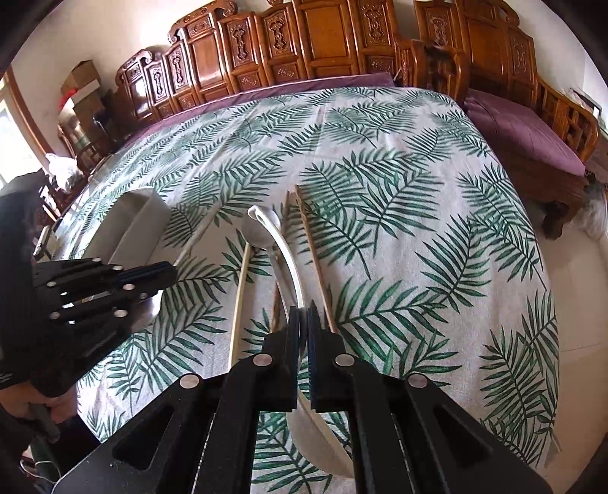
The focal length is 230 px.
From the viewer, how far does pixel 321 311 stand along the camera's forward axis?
0.634ft

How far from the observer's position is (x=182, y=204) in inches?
12.88

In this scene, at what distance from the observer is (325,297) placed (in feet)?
0.644

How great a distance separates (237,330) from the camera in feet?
0.650

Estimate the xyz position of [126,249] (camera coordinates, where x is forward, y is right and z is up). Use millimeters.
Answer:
(239, -226, 10)

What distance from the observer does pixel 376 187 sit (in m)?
0.259

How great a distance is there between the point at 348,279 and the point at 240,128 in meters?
0.416

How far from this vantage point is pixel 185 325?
211 millimetres

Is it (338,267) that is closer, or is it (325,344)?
(325,344)

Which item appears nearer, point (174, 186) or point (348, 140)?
point (348, 140)

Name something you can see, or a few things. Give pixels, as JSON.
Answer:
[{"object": "purple-cushioned bench", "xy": [520, 125]}]

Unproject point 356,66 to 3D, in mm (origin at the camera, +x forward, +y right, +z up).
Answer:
(832, 261, 918)

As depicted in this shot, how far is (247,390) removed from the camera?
6.4 centimetres

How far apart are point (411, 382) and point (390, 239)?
0.170 meters

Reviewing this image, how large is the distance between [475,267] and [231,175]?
343 mm

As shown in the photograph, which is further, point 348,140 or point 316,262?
point 348,140

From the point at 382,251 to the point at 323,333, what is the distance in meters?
0.137

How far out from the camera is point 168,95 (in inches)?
44.16
